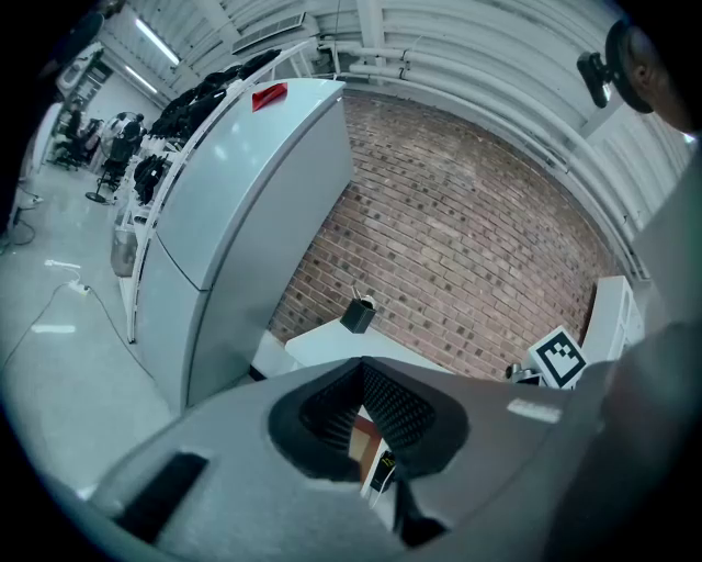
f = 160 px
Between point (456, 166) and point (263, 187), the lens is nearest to point (263, 187).
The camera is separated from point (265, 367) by 922 mm.
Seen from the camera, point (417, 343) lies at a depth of 853 mm.
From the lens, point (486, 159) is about 878 mm away.
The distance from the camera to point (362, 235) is 954 mm.
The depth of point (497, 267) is 820 mm.
